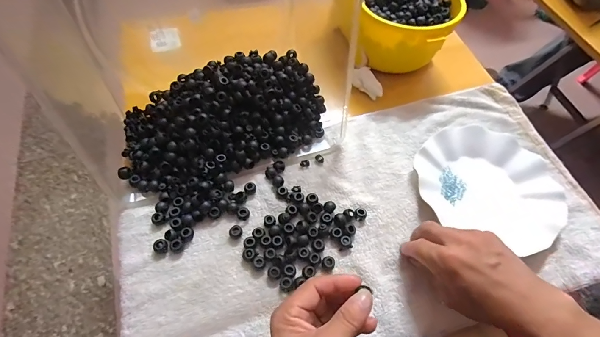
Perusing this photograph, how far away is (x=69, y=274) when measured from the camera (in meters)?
0.84

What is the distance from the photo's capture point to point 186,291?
0.35 m

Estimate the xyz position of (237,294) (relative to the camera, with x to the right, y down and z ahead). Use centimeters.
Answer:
(-6.8, 13.7, 35.4)

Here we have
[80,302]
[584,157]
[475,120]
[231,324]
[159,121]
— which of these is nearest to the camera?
[231,324]

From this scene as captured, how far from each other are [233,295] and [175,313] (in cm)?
6.1

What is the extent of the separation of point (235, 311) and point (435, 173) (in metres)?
0.30

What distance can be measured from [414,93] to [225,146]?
1.176 ft

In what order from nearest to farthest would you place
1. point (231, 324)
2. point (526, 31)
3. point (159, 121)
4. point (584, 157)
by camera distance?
1. point (231, 324)
2. point (159, 121)
3. point (584, 157)
4. point (526, 31)

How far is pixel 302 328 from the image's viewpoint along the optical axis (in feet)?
0.90

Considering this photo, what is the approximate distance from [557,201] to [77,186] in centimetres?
113.6

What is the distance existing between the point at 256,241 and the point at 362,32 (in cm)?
34.1

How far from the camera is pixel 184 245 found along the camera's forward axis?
38.0cm

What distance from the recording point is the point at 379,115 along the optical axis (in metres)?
0.49

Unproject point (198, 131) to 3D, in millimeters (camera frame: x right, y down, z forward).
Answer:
(-126, -47, 406)

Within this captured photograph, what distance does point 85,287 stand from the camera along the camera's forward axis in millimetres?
822

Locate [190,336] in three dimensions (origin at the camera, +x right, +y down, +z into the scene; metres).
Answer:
(-0.111, 0.171, 0.333)

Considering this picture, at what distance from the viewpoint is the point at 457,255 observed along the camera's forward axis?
1.001 feet

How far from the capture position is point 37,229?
2.900 ft

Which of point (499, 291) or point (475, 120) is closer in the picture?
point (499, 291)

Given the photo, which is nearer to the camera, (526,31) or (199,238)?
(199,238)

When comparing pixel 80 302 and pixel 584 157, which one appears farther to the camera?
pixel 584 157

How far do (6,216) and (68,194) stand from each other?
17.2cm

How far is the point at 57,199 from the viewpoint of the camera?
93.7 cm
